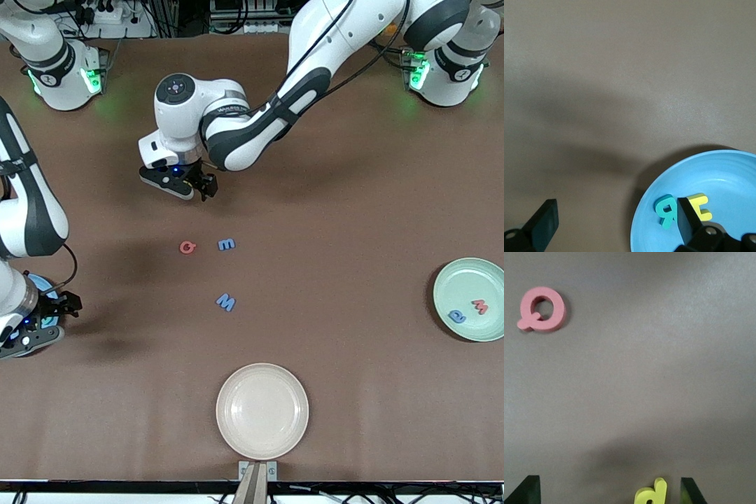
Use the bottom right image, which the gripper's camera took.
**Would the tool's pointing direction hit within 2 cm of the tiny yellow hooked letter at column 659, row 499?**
No

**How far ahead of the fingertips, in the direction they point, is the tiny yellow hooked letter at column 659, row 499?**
2.1 cm

